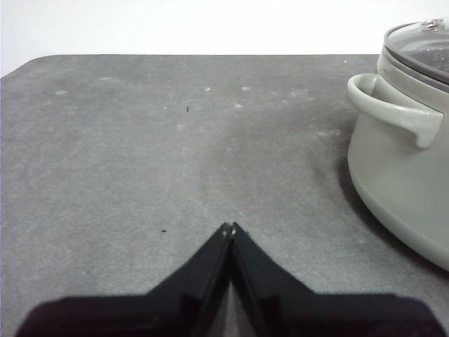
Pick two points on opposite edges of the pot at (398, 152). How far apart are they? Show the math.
Physical size ≈ 17.6 cm
Edge pixels: (398, 27), (398, 236)
Size in the image = 236 - 27 = 209 px
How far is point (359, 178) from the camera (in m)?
0.274
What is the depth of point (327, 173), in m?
0.347
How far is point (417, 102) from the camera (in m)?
0.204
